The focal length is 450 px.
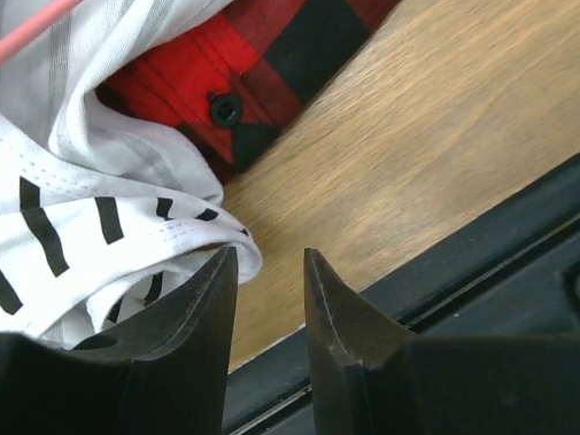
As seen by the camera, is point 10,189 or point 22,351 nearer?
point 22,351

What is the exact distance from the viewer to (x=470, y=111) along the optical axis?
190 mm

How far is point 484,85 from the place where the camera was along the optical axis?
189 mm

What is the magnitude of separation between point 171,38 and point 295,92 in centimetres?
5.0

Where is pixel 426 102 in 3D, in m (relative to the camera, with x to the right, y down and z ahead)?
(0.058, -0.049, 0.189)

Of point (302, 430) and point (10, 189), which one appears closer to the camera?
point (10, 189)

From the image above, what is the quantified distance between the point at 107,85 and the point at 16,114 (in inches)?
1.21

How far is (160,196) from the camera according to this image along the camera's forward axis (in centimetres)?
14.6

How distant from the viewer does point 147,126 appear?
5.84 inches

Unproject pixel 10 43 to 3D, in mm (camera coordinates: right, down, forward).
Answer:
(-68, -43, 107)

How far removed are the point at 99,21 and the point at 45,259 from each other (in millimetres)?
72

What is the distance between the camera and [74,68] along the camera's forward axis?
0.431ft

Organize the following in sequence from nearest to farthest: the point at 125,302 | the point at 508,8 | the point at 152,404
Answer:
the point at 152,404
the point at 125,302
the point at 508,8

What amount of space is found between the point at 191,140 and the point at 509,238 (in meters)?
0.14

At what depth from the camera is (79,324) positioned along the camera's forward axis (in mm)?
147

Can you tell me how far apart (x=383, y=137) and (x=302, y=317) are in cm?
8.5

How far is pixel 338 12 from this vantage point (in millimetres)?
160

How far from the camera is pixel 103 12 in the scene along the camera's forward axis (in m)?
0.13

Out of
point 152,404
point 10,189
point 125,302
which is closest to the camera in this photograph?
point 152,404

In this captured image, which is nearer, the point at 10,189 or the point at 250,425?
the point at 10,189

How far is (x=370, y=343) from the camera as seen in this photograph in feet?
0.24

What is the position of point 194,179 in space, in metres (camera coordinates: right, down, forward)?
(-0.033, -0.013, 0.157)
